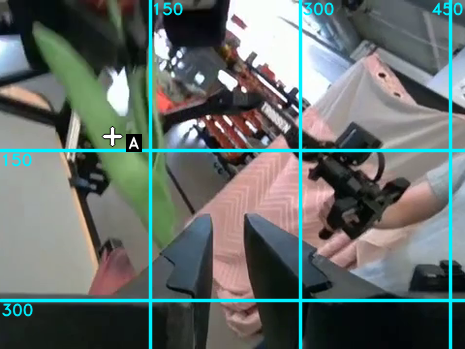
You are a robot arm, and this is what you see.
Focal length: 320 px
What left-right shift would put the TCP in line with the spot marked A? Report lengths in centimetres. Left by 4.3 cm
